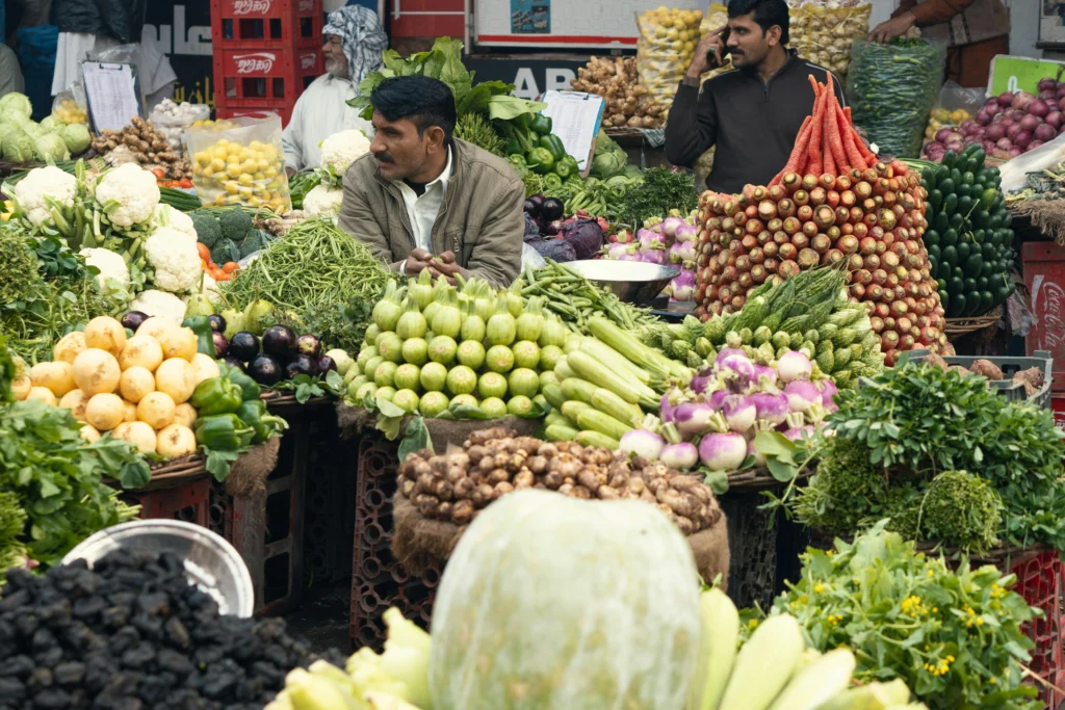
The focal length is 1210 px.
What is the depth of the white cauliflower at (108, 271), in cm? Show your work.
Endpoints: (98, 247), (126, 292)
Physical size ~ 19.7 cm
Size in pixels = sqrt((126 - 98)**2 + (292 - 247)**2) = 53 px
Depth = focal length * physical size / size in pixels = 1210 * 19.7 / 53 = 449.8 cm
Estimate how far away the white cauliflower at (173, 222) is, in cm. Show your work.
Endpoints: (152, 219), (196, 233)
Physical size ~ 19.4 cm
Size in pixels = sqrt((196 - 152)**2 + (233 - 219)**2) = 46 px
Depth = focal length * physical size / size in pixels = 1210 * 19.4 / 46 = 510.3 cm
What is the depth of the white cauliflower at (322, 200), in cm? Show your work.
Endpoints: (302, 200), (342, 200)
Physical size ~ 22.5 cm
Size in pixels = 342 - 302 = 40 px
Depth = focal length * physical size / size in pixels = 1210 * 22.5 / 40 = 680.6 cm
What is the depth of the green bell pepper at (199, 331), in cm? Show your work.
Endpoints: (189, 316), (215, 358)
Physical size ~ 15.6 cm
Size in pixels = sqrt((215 - 189)**2 + (358 - 316)**2) = 49 px
Depth = focal length * physical size / size in pixels = 1210 * 15.6 / 49 = 385.2 cm
